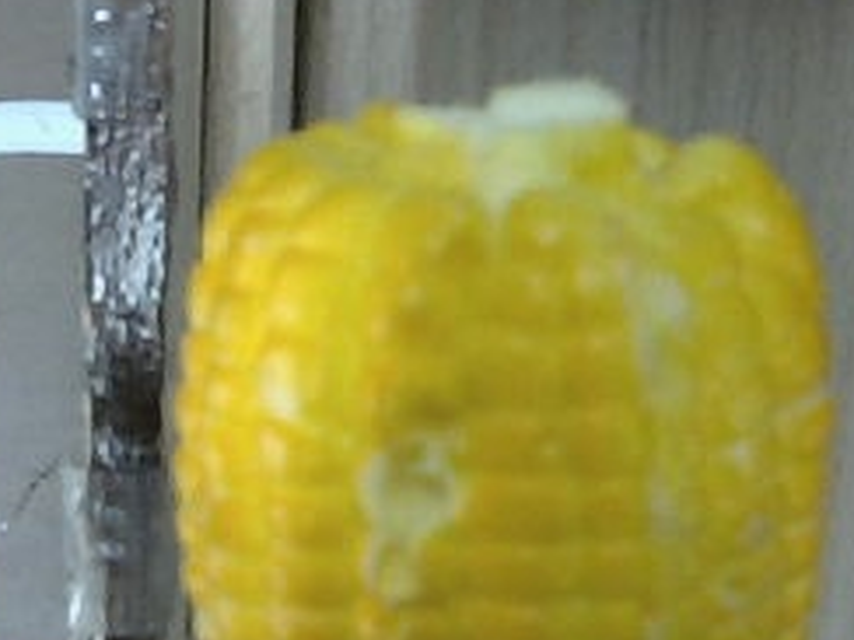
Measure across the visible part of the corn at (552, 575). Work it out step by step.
Real size ~ 4.5 cm
Endpoints: (187, 575), (813, 575)
Size in pixels = 813 - 187 = 626 px
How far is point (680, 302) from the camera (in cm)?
10.8
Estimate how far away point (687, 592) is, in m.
0.11
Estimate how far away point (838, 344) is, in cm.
25.9
